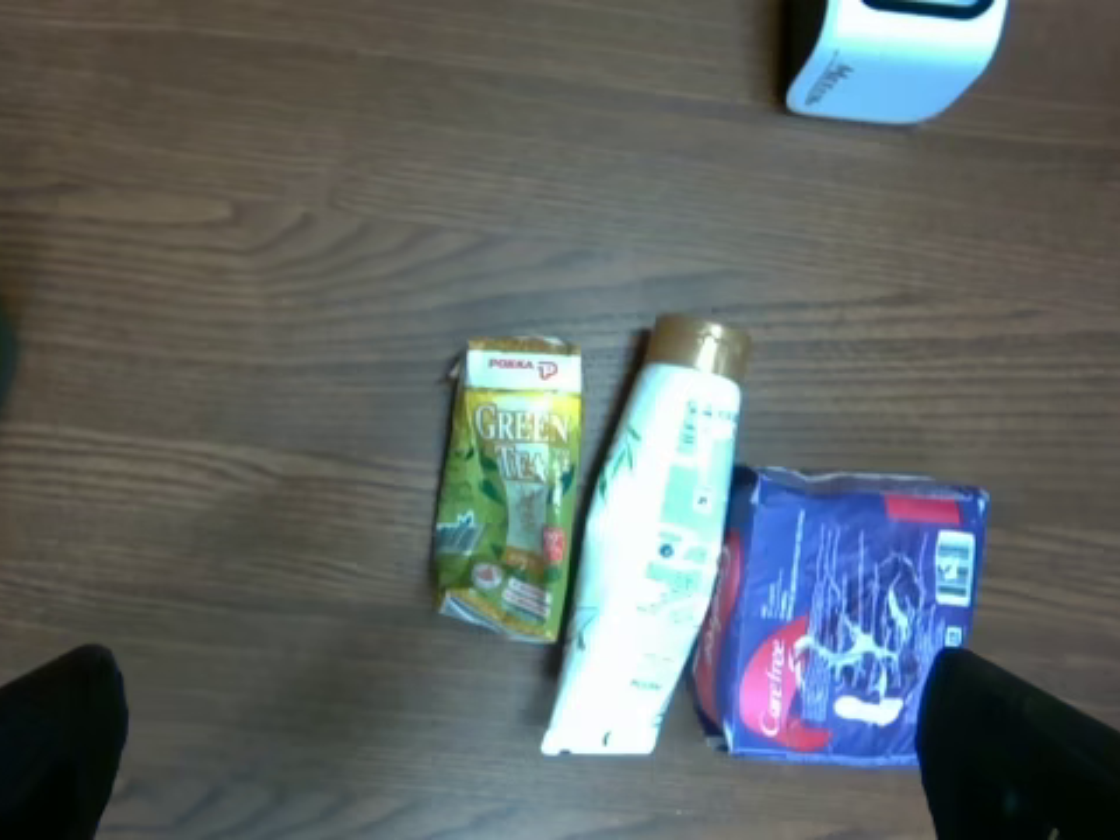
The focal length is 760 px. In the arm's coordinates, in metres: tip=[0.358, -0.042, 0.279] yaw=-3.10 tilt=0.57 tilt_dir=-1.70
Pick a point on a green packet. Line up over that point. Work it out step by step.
Green packet: at (502, 523)
Where the gripper would land: (444, 553)
Gap right in the image ~ 0.025 m
Gap up in the image ~ 0.014 m
Image right, in the arm's axes = (cos(yaw), sin(yaw)) = (cos(-3.10), sin(-3.10)) = (-0.999, -0.042)
Image up, in the arm's axes = (-sin(yaw), cos(yaw)) = (0.042, -0.999)
Move = gap right * image right + gap up * image up = 0.025 * (-0.999, -0.042) + 0.014 * (0.042, -0.999) = (-0.024, -0.015) m
Target = tip + move = (0.358, -0.042) + (-0.024, -0.015) = (0.334, -0.057) m
Length of the move = sqrt((-0.024)**2 + (-0.015)**2) = 0.028 m
Lined up before moving (within 0.02 m)? 0.028 >= 0.02, so no
